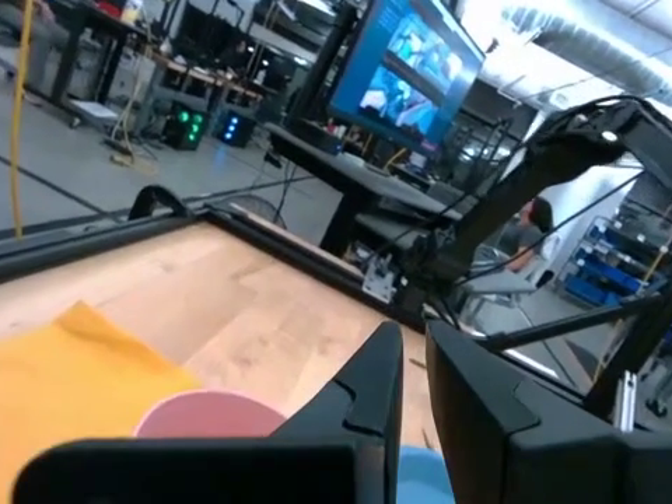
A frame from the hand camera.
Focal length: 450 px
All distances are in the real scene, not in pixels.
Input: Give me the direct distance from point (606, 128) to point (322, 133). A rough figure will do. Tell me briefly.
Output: Straight line: 0.9 metres.
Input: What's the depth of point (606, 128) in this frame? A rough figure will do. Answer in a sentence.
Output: It's 0.5 metres away.
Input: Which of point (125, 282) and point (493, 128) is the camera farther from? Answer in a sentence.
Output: It would be point (493, 128).
